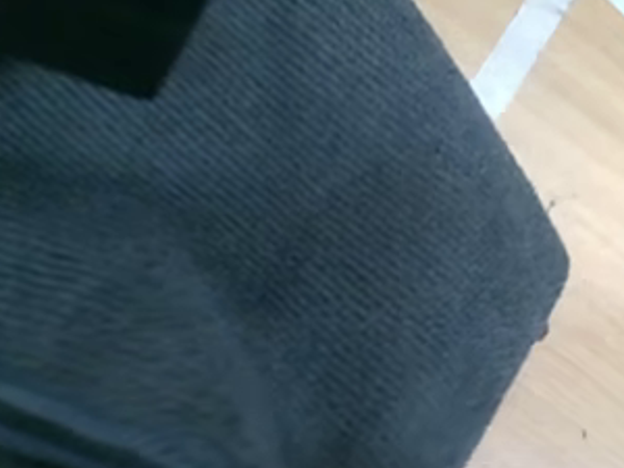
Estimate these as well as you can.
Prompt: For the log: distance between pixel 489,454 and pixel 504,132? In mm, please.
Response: It's about 87 mm.

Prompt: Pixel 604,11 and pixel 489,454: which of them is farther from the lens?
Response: The farther one is pixel 604,11.

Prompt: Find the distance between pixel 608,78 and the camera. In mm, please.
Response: Roughly 233 mm from the viewpoint.

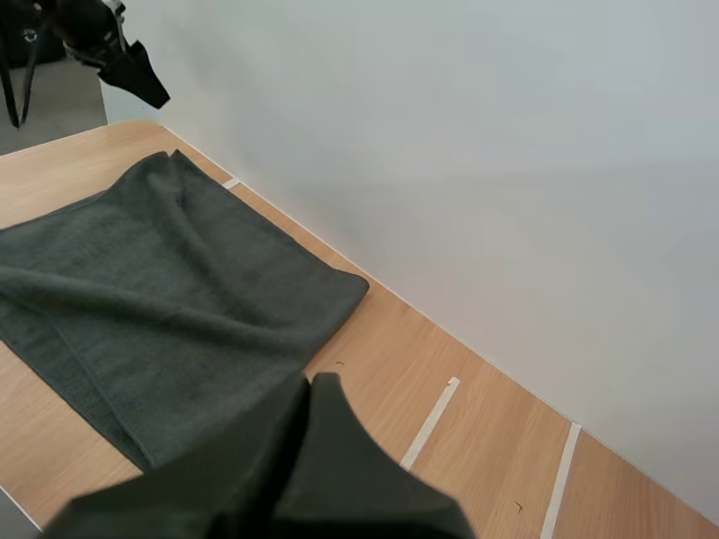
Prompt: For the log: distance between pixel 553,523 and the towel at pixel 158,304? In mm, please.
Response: It's about 506 mm.

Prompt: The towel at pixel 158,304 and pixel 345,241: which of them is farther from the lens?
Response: The farther one is pixel 345,241.

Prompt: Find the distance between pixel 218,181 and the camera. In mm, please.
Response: Roughly 679 mm from the viewpoint.

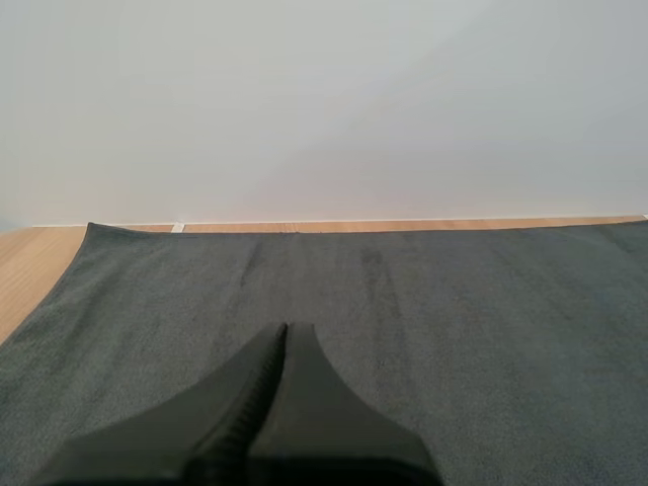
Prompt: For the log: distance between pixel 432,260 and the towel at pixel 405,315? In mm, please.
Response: It's about 106 mm.

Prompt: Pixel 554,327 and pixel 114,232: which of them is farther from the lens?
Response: The farther one is pixel 114,232.

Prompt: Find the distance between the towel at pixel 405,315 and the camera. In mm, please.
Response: Roughly 334 mm from the viewpoint.

